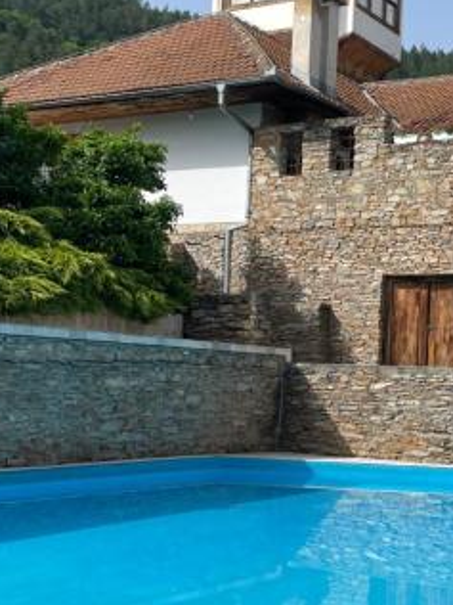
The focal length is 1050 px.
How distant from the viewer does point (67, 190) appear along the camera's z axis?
713 inches

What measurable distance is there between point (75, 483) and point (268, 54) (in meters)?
12.0

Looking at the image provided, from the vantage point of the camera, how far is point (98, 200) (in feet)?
59.2

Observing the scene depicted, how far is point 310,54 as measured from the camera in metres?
21.9

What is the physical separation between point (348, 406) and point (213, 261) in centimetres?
525

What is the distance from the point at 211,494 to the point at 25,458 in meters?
2.42

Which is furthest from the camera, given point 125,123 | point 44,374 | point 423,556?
point 125,123

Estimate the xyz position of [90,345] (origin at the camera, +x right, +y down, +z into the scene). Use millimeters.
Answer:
(-1838, 597, 14667)

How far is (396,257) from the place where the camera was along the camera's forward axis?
19.1m

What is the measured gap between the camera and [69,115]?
23.4m

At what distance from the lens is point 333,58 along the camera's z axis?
22.6m

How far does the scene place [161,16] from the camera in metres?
53.8

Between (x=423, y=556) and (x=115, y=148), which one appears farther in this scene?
(x=115, y=148)

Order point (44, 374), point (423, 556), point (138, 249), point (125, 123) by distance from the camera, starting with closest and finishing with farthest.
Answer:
point (423, 556) < point (44, 374) < point (138, 249) < point (125, 123)

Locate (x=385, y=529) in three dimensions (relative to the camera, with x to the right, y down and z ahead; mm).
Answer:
(1698, 2432, 11101)

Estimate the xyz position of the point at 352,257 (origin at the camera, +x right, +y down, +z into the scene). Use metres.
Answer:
(2.34, -0.83, 19.49)

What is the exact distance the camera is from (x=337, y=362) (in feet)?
63.9

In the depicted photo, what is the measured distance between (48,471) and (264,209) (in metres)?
8.80

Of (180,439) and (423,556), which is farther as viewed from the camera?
(180,439)

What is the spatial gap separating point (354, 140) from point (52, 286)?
7.12 meters

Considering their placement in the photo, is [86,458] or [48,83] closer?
[86,458]

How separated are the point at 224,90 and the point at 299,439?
715 cm

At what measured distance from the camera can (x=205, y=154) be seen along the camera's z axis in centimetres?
2175
